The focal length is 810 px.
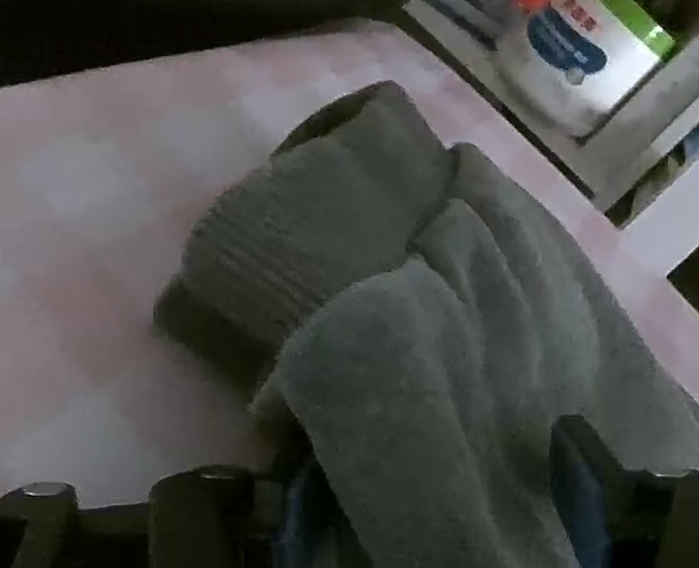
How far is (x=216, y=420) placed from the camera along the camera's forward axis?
162 mm

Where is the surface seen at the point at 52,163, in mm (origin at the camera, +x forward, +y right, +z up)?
(179, -70, 27)

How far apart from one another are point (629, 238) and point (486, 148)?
11.9cm

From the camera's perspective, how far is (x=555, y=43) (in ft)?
1.604

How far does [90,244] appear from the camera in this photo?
171mm

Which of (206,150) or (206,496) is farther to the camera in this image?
(206,150)

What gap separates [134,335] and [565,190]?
32.3cm

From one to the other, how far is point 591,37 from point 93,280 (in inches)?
15.93

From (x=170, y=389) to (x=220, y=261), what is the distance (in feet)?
0.093

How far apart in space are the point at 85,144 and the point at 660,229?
35.5cm

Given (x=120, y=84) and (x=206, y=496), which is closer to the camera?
(x=206, y=496)

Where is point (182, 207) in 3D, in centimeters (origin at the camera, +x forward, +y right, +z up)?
(20.3, -4.3, 1.9)

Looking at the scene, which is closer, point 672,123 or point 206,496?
point 206,496

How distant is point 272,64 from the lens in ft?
0.979

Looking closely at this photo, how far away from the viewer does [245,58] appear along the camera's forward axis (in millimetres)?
287

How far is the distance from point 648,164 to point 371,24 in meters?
0.212

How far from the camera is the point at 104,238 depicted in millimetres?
175

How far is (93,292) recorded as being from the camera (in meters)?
0.163

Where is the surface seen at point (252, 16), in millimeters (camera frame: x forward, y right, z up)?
(316, -41, 108)

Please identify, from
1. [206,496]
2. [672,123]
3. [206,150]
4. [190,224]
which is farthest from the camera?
[672,123]

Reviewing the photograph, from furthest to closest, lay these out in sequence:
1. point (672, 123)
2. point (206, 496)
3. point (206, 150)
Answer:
point (672, 123)
point (206, 150)
point (206, 496)

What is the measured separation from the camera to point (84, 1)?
0.229 meters

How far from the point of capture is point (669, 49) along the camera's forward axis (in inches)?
18.90
